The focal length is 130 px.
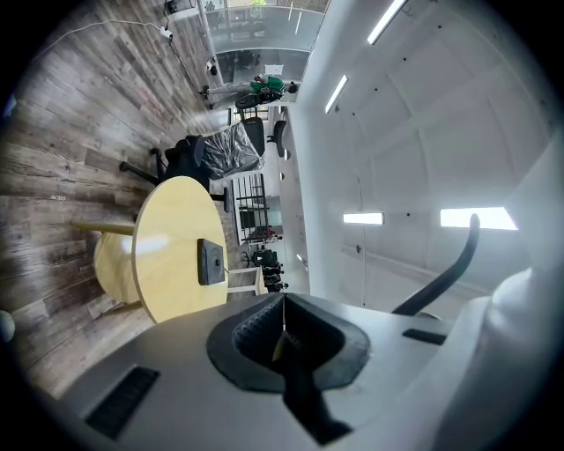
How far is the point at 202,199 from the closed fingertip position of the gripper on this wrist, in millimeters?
594

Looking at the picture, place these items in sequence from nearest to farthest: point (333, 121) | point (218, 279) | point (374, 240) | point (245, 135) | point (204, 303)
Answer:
point (204, 303), point (218, 279), point (245, 135), point (374, 240), point (333, 121)

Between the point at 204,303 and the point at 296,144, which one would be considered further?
the point at 296,144

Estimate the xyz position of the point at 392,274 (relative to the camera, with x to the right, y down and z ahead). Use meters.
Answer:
(2.508, 1.118, 2.507)

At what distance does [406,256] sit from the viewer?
2.25m

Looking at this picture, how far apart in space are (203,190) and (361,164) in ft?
13.80

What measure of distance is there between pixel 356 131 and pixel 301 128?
1.94m

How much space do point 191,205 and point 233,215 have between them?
12.191 ft

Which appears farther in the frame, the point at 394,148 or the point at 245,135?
the point at 394,148

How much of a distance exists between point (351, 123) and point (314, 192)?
261.3 centimetres

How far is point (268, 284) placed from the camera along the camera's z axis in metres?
5.65

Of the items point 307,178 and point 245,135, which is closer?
point 245,135

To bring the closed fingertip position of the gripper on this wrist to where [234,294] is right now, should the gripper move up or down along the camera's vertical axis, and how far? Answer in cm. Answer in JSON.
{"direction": "down", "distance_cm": 159.5}

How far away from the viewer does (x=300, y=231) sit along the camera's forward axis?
18.282 feet

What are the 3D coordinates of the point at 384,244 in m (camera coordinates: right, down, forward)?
(2.501, 0.453, 2.871)

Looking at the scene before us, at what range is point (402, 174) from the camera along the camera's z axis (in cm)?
222.4

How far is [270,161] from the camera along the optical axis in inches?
227.96

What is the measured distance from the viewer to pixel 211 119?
238.4cm

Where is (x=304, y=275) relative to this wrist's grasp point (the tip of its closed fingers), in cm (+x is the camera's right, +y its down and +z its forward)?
(87.5, 211.0, 555.3)

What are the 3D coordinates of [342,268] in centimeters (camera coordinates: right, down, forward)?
(215.3, 156.2, 462.8)

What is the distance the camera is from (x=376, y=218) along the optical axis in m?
2.13

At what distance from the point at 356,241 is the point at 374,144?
2.89m

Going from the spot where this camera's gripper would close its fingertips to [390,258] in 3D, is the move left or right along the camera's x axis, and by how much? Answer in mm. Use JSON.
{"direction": "right", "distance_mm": 2517}

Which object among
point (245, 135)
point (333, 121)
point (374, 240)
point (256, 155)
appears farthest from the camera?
point (333, 121)

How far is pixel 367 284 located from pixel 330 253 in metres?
1.59

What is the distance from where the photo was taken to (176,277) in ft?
0.99

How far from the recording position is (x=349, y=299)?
13.670ft
